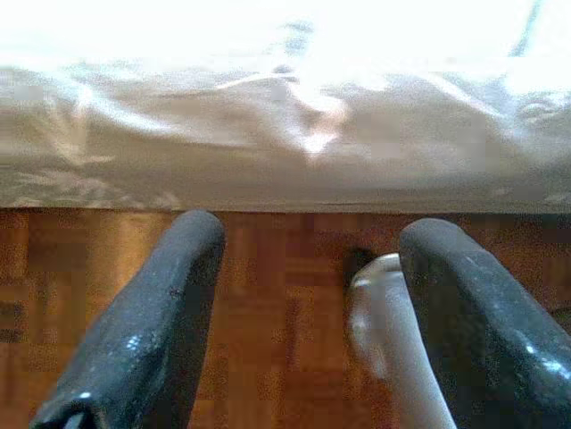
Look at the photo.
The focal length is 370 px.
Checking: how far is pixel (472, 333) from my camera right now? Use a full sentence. In camera coordinates, pixel (472, 333) has a depth of 6.6 centimeters.
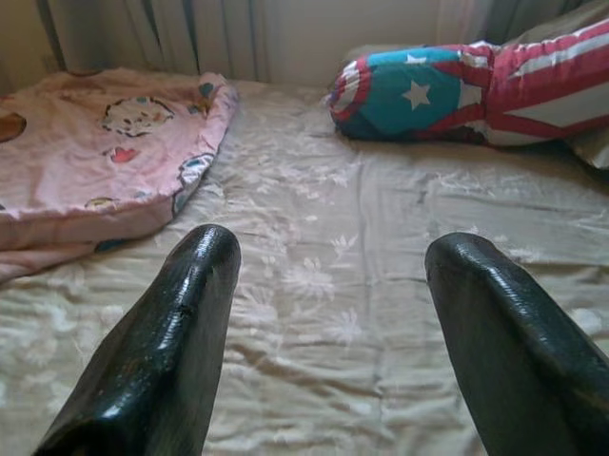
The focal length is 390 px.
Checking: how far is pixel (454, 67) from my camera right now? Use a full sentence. In camera coordinates, pixel (454, 67) has a depth of 91.5 centimeters.
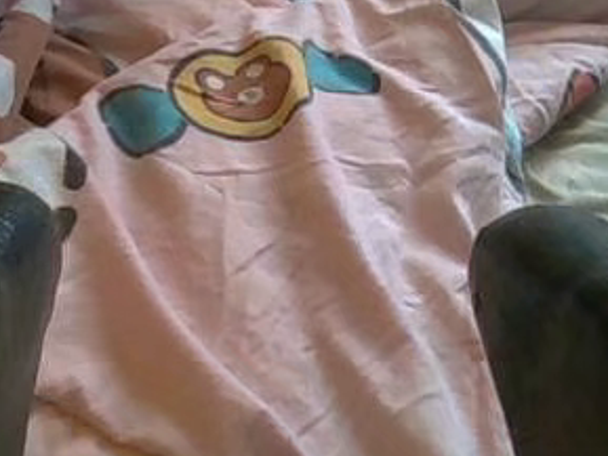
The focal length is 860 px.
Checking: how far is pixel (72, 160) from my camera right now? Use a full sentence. In camera coordinates, pixel (72, 160) has a depth of 35.2 centimeters.
